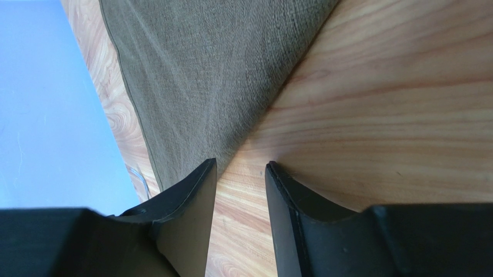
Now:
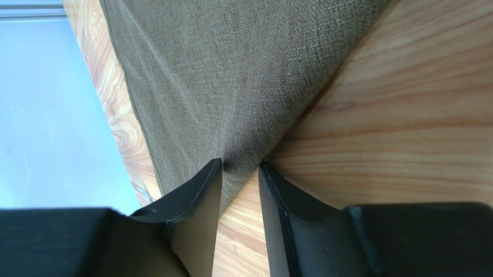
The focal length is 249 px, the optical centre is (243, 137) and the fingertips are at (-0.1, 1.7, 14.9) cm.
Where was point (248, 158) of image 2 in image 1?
[234, 129]
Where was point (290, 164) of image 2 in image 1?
[273, 135]
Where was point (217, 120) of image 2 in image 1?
[206, 96]
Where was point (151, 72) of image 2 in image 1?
[143, 50]
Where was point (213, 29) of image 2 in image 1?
[201, 3]
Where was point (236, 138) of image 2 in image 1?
[223, 109]
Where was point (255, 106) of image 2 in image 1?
[240, 75]
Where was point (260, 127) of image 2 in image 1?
[244, 96]
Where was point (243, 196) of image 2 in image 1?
[231, 170]
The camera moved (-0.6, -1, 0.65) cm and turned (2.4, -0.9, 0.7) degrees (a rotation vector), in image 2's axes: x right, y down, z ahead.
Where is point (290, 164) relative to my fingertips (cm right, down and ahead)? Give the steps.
Same point in image 1: (273, 135)
Lens distortion: small
With the camera's turn undone = (273, 135) rotated by (-2.4, 0.9, -0.7) degrees = (277, 145)
Shift in y = 145 − 164 = -19 px
Pixels from centre = 145 − 137 = 8 px
Depth = (focal length × move down − pixels from centre × move ahead) / shift = (249 × (-1) − 8 × 0.65) / (-19) = (-249 − 5.2) / (-19) = -254.2 / (-19) = 13.4 cm
Right of the camera = (x − centre x) × depth / focal length = (290 − 243) × 13.4 / 249 = 2.5 cm
Down from the camera = (y − centre y) × depth / focal length = (164 − 137) × 13.4 / 249 = 1.5 cm
From the fingertips = (right, down, depth) − fingertips = (2.5, 1.5, 13.4) − (-0.1, 1.7, 14.9) = (2.6, -0.2, -1.5) cm
Between the fingers? maybe
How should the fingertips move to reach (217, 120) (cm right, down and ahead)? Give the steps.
Same point in image 1: (206, 96)
Lens distortion: small
With the camera's turn undone = (206, 96) rotated by (-2.4, 0.9, -0.7) degrees = (210, 107)
Shift in y = 107 − 120 = -13 px
Pixels from centre = 107 − 137 = -30 px
Depth = (focal length × move down − pixels from centre × move ahead) / shift = (249 × (-1) − (-30) × 0.65) / (-13) = (-249 − (-19.5)) / (-13) = -229.5 / (-13) = 17.7 cm
Right of the camera = (x − centre x) × depth / focal length = (217 − 243) × 17.7 / 249 = -1.8 cm
Down from the camera = (y − centre y) × depth / focal length = (120 − 137) × 17.7 / 249 = -1.2 cm
From the fingertips = (right, down, depth) − fingertips = (-1.8, -1.2, 17.7) − (-0.1, 1.7, 14.9) = (-1.7, -2.9, 2.8) cm
Between the fingers? no
